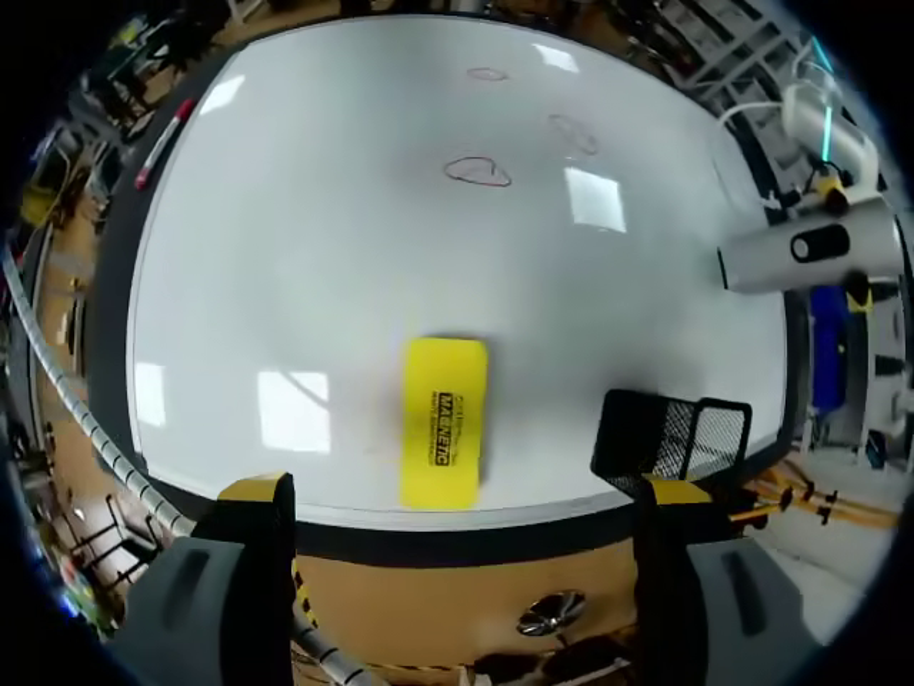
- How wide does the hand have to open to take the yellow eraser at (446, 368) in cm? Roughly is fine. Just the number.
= 5
